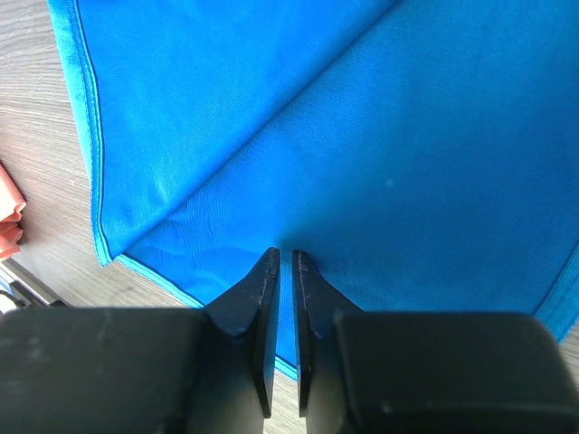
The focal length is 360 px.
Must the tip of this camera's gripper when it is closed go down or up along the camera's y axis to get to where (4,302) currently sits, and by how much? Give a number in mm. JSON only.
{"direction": "down", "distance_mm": 113}

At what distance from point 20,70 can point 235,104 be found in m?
0.211

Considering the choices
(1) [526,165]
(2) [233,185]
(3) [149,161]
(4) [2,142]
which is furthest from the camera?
(4) [2,142]

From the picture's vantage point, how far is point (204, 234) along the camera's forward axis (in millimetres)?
183

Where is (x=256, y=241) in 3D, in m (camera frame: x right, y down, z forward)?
(-0.016, 0.012, 0.161)

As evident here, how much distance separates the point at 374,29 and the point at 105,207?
0.187 m

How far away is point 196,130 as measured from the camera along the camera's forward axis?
15.6 centimetres

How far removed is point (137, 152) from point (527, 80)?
173 mm

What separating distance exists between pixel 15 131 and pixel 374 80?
1.075 ft

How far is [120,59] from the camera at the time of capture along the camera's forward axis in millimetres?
169

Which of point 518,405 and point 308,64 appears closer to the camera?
point 518,405

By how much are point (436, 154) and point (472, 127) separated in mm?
12

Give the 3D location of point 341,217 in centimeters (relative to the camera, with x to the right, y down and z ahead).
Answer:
(1.8, 0.0, 12.9)

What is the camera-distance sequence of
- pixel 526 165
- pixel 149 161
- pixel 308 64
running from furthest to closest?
pixel 149 161 > pixel 308 64 > pixel 526 165

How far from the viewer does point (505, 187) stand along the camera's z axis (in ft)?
0.306

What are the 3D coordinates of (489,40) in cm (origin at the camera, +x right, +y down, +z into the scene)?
(4.7, -4.2, 8.3)

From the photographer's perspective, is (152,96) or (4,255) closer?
(152,96)

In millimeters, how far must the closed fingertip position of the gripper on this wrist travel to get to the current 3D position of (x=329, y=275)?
20

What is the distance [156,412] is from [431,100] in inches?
3.77

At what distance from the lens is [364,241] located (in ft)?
0.417

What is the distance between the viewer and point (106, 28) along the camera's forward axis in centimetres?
16.6

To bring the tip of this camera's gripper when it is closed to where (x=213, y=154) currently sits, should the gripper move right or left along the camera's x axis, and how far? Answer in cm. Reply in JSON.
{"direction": "left", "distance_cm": 3.1}

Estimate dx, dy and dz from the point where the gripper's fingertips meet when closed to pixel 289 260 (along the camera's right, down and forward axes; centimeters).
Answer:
(0.2, 0.1, 0.5)

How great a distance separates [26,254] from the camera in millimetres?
440

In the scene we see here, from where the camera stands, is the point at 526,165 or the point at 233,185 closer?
the point at 526,165

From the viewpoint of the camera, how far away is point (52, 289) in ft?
1.416

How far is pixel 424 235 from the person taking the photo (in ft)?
0.369
